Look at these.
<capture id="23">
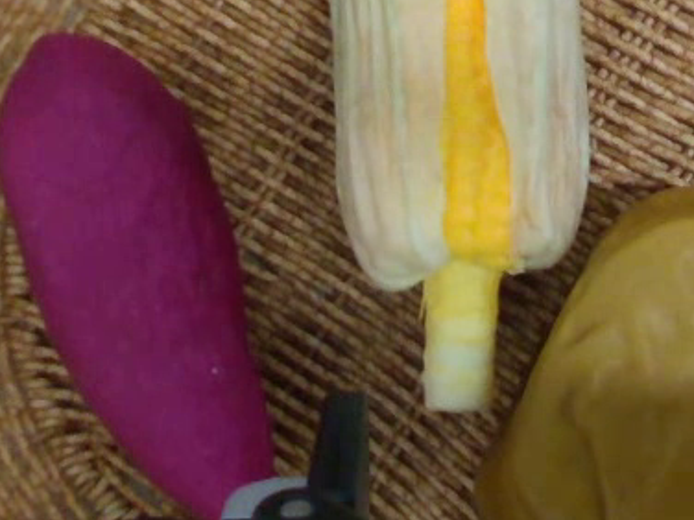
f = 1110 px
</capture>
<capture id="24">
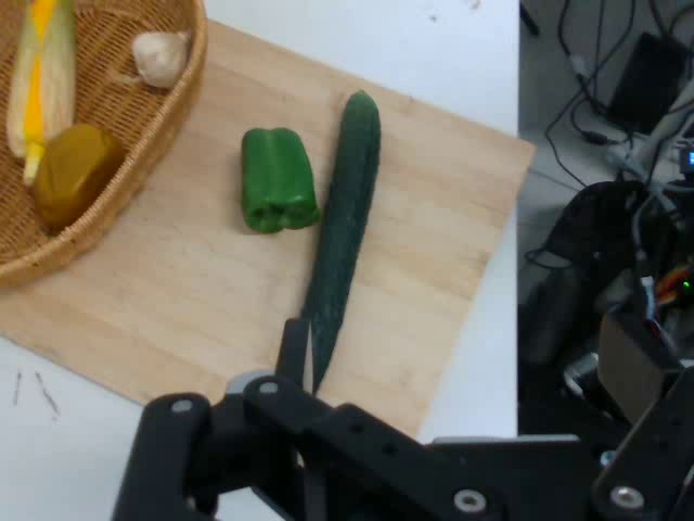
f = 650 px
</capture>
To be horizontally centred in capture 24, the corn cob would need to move right.
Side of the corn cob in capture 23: right.
